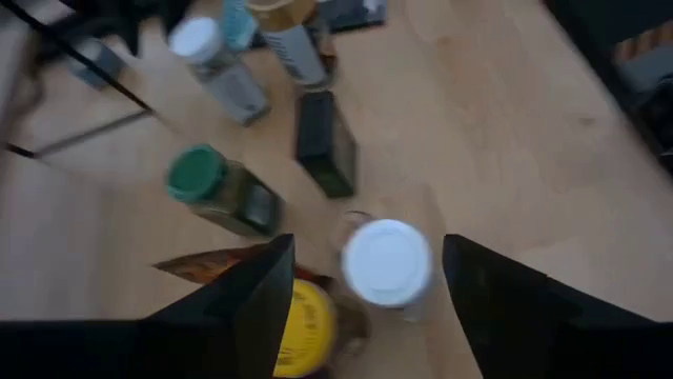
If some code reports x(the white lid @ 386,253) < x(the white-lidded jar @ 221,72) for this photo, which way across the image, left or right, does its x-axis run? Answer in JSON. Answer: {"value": "left"}
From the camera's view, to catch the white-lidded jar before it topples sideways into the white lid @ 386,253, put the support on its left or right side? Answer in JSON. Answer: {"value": "right"}
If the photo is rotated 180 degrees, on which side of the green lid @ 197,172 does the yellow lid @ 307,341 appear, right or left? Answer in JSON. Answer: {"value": "left"}
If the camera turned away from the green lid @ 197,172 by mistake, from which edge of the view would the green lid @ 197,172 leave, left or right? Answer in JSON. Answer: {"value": "left"}
